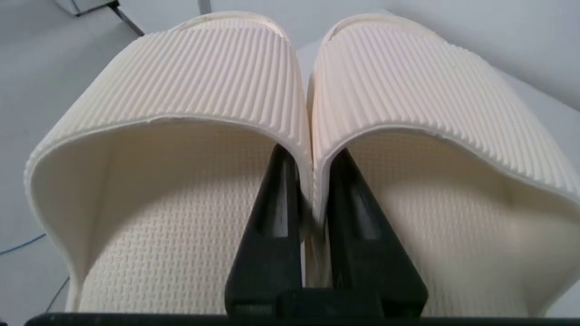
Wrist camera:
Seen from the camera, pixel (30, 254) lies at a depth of 111.0cm.
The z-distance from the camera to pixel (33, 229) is 112.5cm.
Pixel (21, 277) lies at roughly 107.3cm from the camera.
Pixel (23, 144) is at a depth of 130.7cm.
